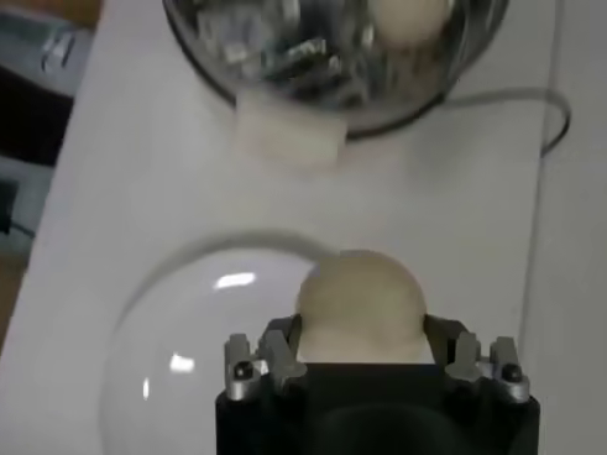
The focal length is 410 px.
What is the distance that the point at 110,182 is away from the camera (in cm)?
49.0

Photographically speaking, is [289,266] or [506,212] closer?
[289,266]

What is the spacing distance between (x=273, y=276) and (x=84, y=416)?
0.824ft

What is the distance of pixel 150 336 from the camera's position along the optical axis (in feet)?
1.518

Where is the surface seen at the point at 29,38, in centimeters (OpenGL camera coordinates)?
(-67.7, 46.8, -107.5)

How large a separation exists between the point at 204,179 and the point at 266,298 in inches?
6.26

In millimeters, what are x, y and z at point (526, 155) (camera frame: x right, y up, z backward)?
(308, 100, -530)

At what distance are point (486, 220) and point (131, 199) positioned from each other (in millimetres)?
442

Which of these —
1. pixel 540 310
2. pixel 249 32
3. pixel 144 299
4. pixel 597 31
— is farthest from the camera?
pixel 597 31

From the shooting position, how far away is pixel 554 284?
511 millimetres

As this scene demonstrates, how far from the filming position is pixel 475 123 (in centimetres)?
53.0

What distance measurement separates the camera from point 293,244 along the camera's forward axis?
0.496 meters

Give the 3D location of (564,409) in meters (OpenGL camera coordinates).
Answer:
(0.343, -0.240, -0.496)

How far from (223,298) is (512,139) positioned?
1.424ft

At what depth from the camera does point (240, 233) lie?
493 mm

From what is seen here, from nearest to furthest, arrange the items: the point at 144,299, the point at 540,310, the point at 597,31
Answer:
the point at 144,299
the point at 540,310
the point at 597,31

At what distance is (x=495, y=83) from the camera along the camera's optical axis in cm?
53.9

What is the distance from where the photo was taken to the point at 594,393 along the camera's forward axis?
50.2cm

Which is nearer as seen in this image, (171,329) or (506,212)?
(171,329)

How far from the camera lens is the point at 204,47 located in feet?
1.148

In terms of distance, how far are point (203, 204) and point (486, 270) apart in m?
0.368

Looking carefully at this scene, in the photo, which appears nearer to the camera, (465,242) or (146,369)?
(146,369)

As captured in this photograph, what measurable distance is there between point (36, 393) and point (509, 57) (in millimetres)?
717
